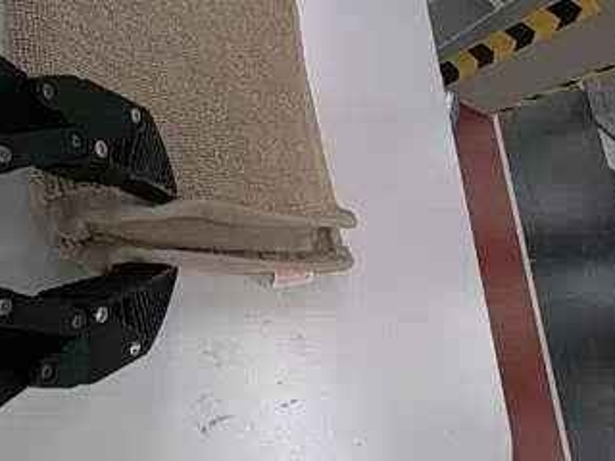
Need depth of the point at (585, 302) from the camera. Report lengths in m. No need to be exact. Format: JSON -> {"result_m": 3.5}
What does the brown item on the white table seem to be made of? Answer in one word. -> Fabric
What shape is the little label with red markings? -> It is a small rectangle.
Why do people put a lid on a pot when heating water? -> To make it boil faster
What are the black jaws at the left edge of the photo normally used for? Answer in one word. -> Gripping
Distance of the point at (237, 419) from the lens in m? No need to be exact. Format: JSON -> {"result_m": 0.2}
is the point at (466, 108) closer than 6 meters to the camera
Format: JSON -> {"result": true}
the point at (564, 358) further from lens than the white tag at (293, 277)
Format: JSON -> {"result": true}
